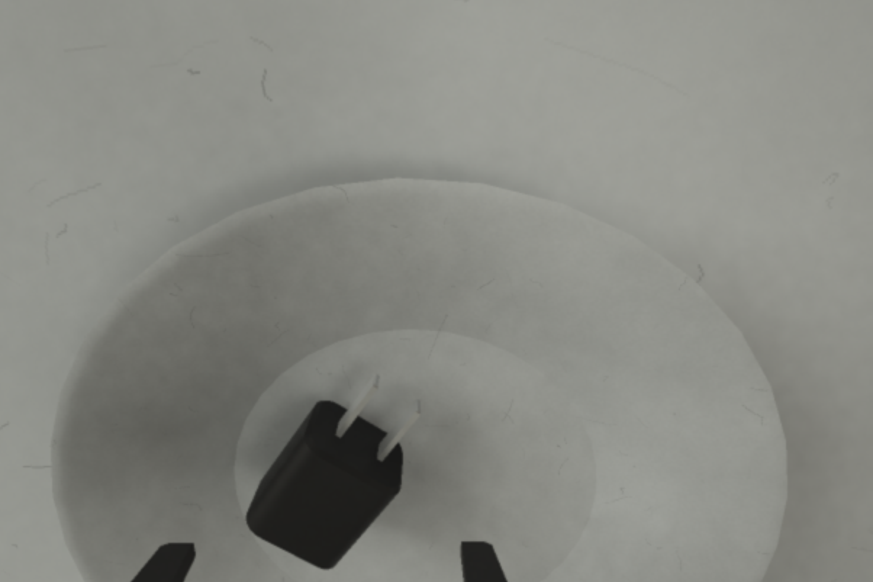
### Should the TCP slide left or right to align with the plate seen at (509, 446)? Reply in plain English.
To center on the plate seen at (509, 446), the arm must translate right.

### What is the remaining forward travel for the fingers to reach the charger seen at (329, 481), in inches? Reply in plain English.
The gripper's remaining advance to be level with the charger seen at (329, 481) is 0.6 inches.

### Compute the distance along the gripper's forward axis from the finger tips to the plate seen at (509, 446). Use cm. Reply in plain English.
The remaining forward travel before the fingers are even with the plate seen at (509, 446) is 3.7 centimetres.

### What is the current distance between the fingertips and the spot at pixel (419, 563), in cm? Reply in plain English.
Distance from the claw tips to the spot at pixel (419, 563) is estimated at 6.4 centimetres.

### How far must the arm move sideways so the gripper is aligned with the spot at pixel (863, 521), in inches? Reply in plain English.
The lateral move that lines the hand up with the spot at pixel (863, 521) is 6.3 inches right.

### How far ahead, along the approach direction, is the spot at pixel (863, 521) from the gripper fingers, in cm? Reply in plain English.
Ignoring sideways offset, the spot at pixel (863, 521) is ahead of the fingertips along the tool axis by 3.9 centimetres.

